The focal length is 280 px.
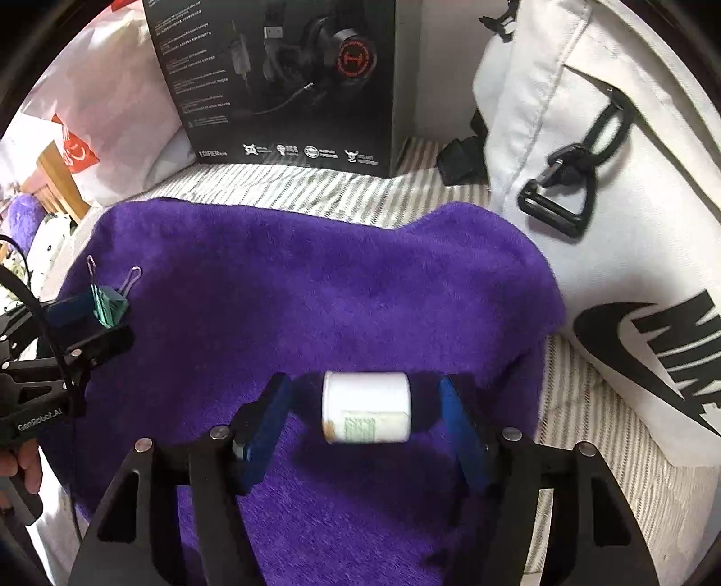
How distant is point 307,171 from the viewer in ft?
0.694

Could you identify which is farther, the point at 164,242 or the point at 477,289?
the point at 164,242

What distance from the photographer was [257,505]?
0.098 metres

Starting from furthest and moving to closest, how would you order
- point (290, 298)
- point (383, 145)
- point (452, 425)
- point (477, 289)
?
point (383, 145) > point (290, 298) > point (477, 289) > point (452, 425)

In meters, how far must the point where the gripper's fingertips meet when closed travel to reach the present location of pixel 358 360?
0.012

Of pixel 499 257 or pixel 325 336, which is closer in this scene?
pixel 499 257

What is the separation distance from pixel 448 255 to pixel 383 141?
4.46 inches

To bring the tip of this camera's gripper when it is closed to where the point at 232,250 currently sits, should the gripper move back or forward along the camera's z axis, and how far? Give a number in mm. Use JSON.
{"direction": "forward", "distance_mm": 20}

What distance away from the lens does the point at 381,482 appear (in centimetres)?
10.4

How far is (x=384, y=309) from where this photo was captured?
13.6 centimetres

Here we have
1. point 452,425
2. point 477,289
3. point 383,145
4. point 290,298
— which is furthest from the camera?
point 383,145

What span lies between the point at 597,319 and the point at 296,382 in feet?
0.486

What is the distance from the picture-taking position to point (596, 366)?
0.118 meters

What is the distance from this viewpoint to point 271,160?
0.214 metres

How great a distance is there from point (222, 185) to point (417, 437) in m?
0.251

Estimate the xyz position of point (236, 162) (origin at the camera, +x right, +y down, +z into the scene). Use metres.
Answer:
(-0.127, -0.141, 0.223)

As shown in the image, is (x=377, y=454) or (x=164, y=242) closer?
(x=377, y=454)

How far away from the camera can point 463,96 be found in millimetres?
185

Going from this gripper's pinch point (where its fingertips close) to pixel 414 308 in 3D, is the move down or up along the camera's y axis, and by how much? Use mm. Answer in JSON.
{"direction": "up", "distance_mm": 36}

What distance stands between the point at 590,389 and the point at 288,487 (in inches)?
6.86

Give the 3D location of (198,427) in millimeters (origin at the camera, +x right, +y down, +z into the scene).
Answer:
(-86, 62, 114)

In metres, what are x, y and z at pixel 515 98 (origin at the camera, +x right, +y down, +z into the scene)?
(0.066, -0.093, 0.084)

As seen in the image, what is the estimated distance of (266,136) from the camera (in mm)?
190

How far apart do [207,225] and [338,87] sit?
12.3 centimetres

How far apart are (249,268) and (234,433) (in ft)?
0.341

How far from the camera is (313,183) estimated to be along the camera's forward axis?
0.666 feet

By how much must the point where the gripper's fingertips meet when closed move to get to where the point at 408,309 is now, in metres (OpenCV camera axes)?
(0.019, -0.035, 0.004)
